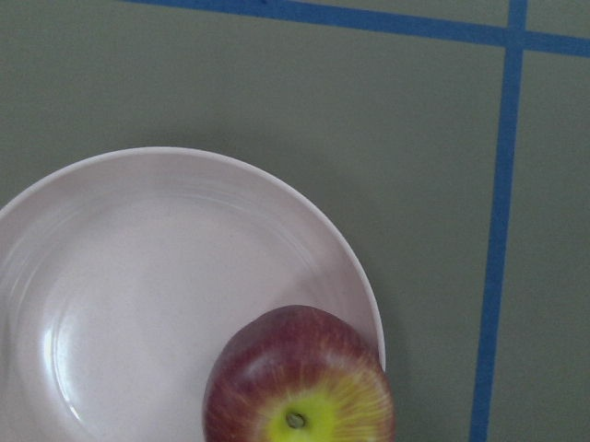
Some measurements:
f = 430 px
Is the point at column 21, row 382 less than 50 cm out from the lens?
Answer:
Yes
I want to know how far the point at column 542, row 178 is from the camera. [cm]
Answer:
23.3
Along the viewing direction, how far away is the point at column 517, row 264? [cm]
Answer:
23.5
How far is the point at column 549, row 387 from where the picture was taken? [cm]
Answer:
24.0
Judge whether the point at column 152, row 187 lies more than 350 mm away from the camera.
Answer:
No
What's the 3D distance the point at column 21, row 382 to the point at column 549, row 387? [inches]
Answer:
11.0
